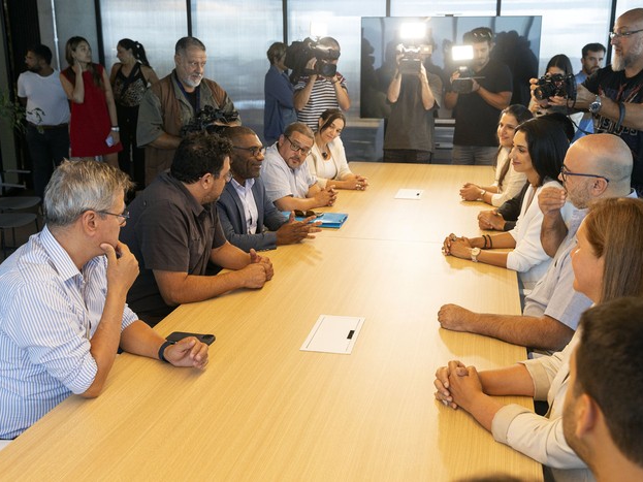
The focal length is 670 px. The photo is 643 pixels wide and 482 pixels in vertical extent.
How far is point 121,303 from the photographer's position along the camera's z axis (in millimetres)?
1926

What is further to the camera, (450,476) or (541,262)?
(541,262)

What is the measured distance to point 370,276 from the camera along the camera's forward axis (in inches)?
109

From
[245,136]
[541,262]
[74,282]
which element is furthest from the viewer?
[245,136]

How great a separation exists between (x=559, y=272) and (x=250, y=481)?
51.7 inches

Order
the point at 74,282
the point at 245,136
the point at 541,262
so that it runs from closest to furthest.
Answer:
the point at 74,282 → the point at 541,262 → the point at 245,136

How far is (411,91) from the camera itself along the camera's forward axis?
20.5ft

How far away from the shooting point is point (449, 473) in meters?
1.42

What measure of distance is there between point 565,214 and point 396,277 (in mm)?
732

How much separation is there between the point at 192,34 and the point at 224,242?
18.4 feet

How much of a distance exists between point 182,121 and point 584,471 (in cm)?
385

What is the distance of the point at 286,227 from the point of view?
3.27 meters

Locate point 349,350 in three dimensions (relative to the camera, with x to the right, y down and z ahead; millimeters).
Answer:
(85, 335, 2036)

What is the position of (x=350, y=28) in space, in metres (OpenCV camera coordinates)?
(0.33, -2.39, 7.48)

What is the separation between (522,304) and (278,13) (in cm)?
562

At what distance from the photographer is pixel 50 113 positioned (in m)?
6.69

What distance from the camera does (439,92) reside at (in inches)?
252

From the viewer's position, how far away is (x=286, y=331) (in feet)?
7.14

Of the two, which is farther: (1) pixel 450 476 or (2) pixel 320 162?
(2) pixel 320 162

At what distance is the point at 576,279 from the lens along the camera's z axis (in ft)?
5.66

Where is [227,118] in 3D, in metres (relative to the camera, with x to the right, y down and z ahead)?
(-0.62, -0.82, 4.43)

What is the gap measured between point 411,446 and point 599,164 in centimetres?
144

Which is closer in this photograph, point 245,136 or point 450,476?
point 450,476
